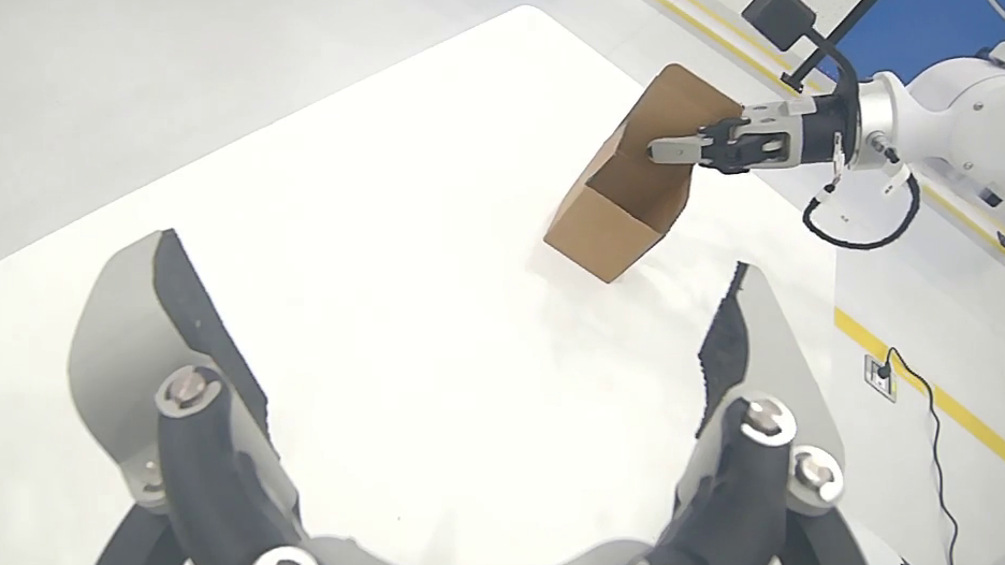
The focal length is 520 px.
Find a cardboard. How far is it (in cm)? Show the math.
Position in the image: (617, 212)
Opposite edges: (580, 265), (709, 84)
Span in pixels = √((709 - 580)² + (265 - 84)²) = 222 px
True span ≈ 19.5 cm
Depth = focal length · true span / span in pixels = 520 · 19.5 / 222 = 45.7 cm
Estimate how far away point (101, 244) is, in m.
0.33
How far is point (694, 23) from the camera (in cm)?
286.8
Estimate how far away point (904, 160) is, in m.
0.38
